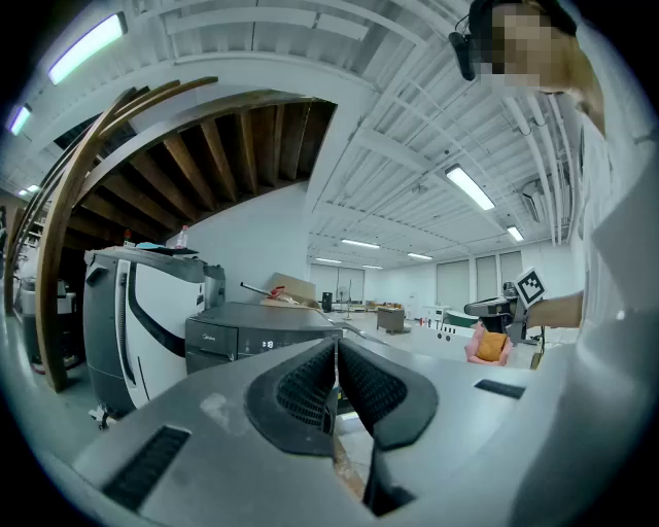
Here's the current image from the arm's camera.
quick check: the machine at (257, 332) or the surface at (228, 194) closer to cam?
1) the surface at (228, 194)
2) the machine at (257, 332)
2) the machine at (257, 332)
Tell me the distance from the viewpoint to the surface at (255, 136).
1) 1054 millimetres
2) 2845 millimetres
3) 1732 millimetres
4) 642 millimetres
1) 1054 millimetres
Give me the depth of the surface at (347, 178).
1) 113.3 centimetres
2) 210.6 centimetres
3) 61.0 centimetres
2) 210.6 centimetres
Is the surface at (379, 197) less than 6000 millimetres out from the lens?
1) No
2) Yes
2) Yes
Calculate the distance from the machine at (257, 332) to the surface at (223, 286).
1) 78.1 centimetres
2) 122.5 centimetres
2) 122.5 centimetres
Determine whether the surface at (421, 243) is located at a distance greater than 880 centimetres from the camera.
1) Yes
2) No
2) No
